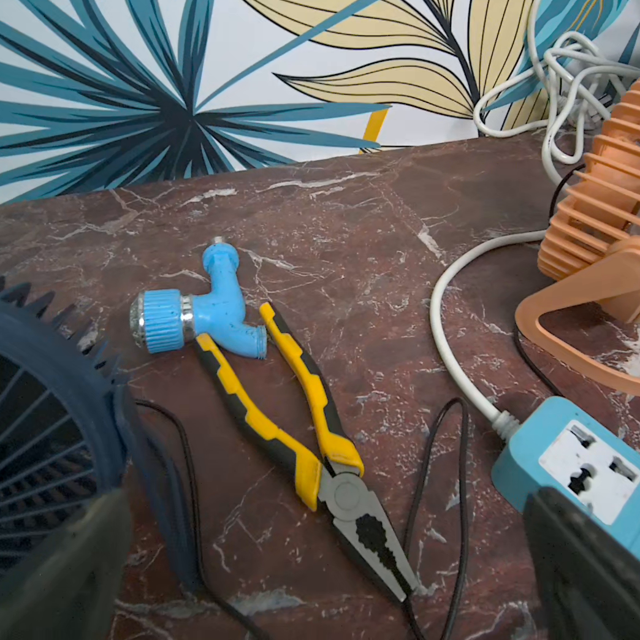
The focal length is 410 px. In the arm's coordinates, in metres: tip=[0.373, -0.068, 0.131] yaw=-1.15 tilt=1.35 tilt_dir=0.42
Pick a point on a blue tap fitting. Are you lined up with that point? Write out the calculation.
Blue tap fitting: pixel (209, 312)
Where the gripper would land if it went straight down: (324, 637)
Offset right in the image ≈ -0.074 m
Offset up in the image ≈ 0.149 m
Image right, in the arm's axes = (cos(yaw), sin(yaw)) = (cos(-1.15), sin(-1.15)) = (0.408, -0.913)
Image up, in the arm's axes = (-sin(yaw), cos(yaw)) = (0.913, 0.408)
Move = offset right * image right + offset up * image up = -0.074 * (0.408, -0.913) + 0.149 * (0.913, 0.408) = (0.106, 0.128) m
Target = tip + move = (0.373, -0.068) + (0.106, 0.128) = (0.479, 0.060) m
Length of the move = sqrt(0.106^2 + 0.128^2) = 0.166 m
Lined up (within 0.02 m)? 0.166 >= 0.02, so no
